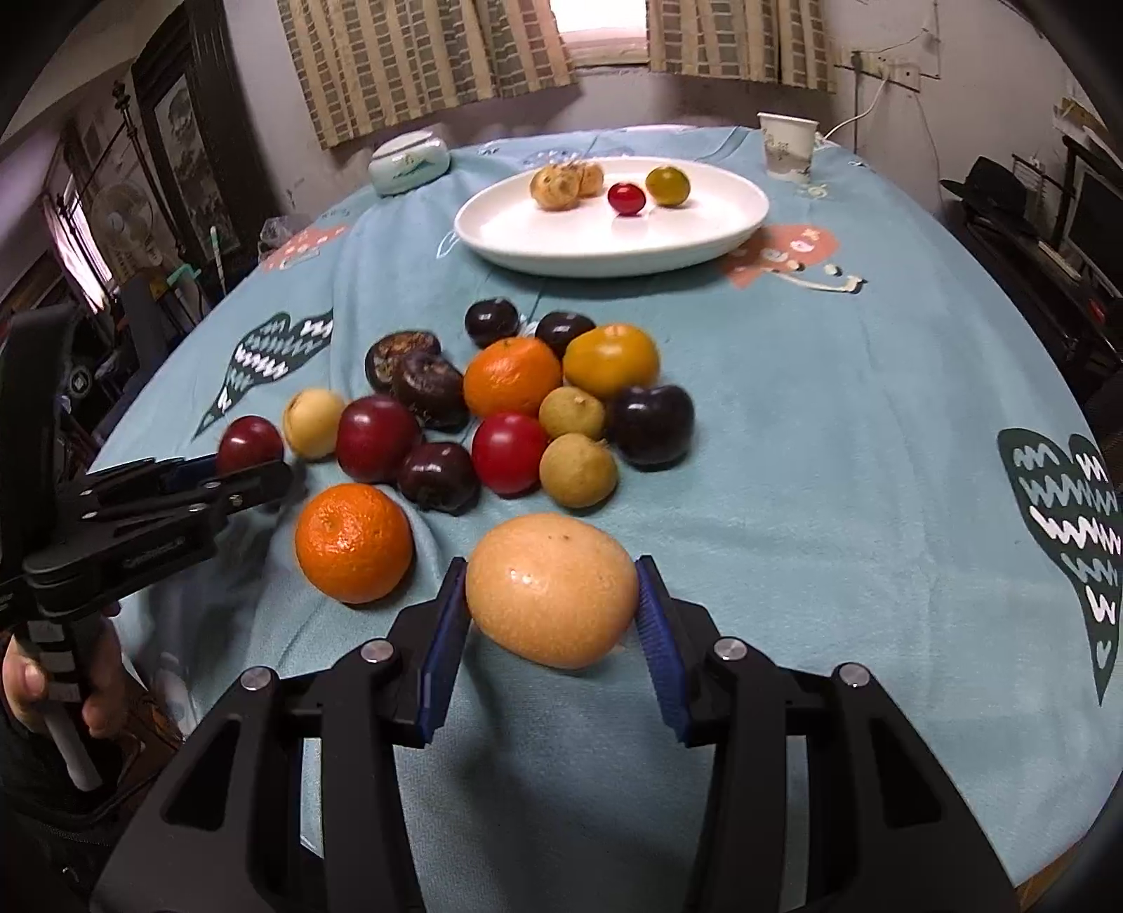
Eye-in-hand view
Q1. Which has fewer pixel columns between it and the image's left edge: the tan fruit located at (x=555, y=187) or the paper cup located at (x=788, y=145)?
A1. The tan fruit.

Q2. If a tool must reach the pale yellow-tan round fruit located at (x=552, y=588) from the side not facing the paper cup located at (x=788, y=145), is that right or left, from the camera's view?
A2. Left.

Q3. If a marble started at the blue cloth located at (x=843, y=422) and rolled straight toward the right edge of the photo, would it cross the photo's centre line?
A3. No.

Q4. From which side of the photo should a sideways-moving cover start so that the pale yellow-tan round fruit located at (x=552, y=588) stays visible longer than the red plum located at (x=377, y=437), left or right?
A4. Left.

